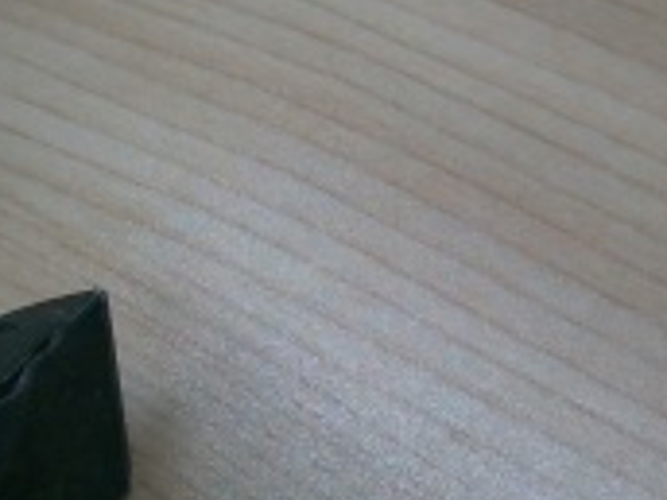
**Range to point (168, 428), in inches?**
It's about 4.0 inches away.

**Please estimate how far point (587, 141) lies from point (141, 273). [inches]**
That's roughly 2.4 inches.

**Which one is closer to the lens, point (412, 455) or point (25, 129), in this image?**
Point (412, 455) is nearer the lens.

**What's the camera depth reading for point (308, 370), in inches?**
Approximately 4.0 inches.

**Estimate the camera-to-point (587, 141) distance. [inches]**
The depth is 4.4 inches.

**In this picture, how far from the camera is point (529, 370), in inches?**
It's 3.8 inches away.

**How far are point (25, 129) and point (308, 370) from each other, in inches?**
They're about 2.2 inches apart.

